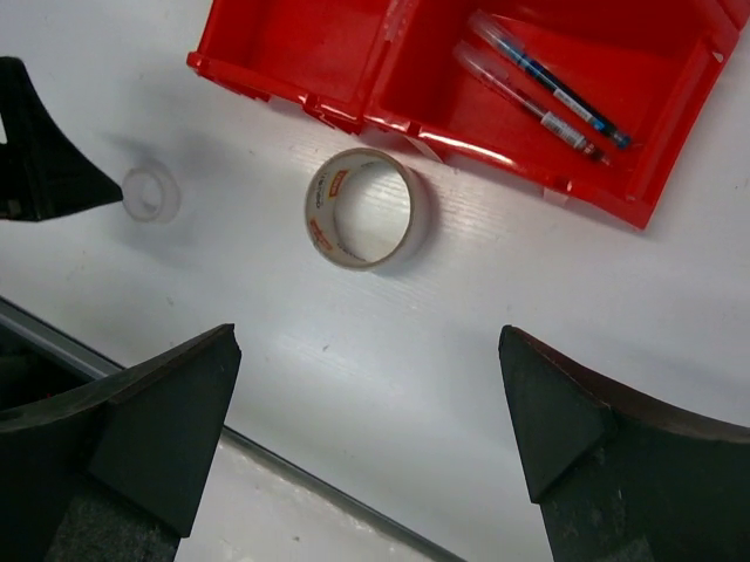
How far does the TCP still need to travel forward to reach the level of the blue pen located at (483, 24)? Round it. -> 0.26 m
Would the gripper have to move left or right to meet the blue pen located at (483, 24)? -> right
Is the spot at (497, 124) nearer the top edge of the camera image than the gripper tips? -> yes
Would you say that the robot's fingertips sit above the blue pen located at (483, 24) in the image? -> no
